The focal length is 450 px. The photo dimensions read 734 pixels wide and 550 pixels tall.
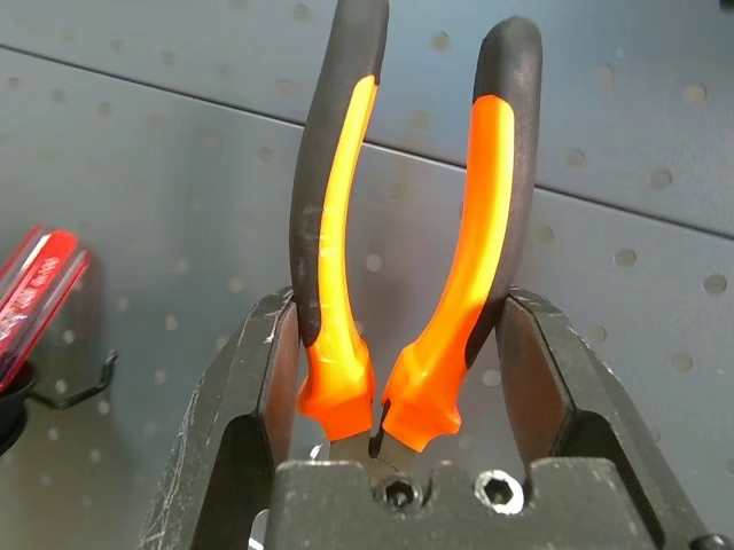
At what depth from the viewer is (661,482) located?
2.79 inches

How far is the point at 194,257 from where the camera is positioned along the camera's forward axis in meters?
0.180

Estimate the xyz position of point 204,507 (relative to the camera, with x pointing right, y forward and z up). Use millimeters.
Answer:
(-24, 68, -36)

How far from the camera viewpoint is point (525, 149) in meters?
0.110

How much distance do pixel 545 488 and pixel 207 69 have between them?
173mm

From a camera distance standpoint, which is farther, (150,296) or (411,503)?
(150,296)

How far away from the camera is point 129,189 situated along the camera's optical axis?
186 mm

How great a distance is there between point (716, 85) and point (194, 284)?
18.2cm

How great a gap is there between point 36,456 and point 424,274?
0.209 metres

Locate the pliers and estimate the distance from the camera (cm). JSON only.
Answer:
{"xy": [442, 356], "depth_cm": 11.6}

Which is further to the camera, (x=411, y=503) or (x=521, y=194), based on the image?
(x=521, y=194)

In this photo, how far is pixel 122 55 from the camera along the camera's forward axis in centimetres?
18.1

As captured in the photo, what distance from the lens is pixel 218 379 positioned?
3.58 inches

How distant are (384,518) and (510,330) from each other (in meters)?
0.067

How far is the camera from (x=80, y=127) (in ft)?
0.626

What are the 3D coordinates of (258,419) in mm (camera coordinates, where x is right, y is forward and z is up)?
(-19, 84, -27)

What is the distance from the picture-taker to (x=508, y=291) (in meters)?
0.119

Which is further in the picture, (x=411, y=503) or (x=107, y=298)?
(x=107, y=298)
